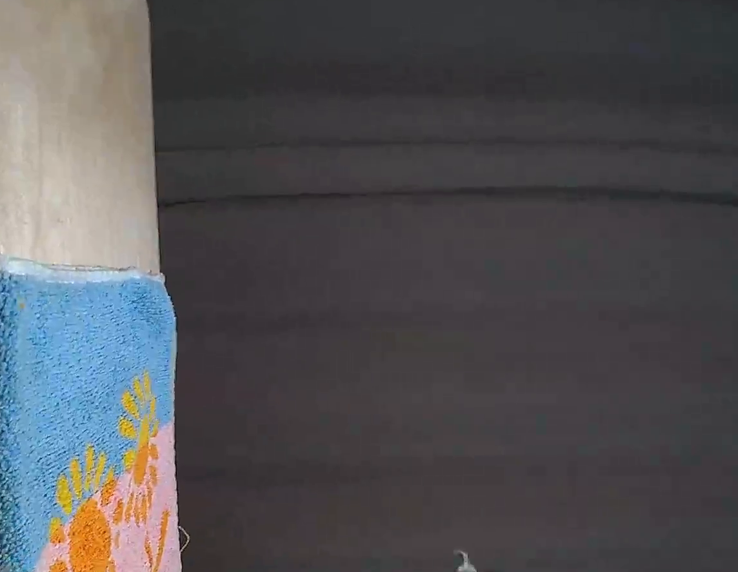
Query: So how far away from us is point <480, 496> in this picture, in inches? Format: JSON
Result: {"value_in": 40.9}
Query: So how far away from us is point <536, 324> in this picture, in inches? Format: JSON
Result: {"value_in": 41.1}
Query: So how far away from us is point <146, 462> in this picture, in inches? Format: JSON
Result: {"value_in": 14.2}
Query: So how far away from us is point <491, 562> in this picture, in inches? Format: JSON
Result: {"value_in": 40.9}
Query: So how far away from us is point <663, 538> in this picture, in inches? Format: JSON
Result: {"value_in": 42.4}
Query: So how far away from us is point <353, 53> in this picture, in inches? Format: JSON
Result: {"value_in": 38.9}
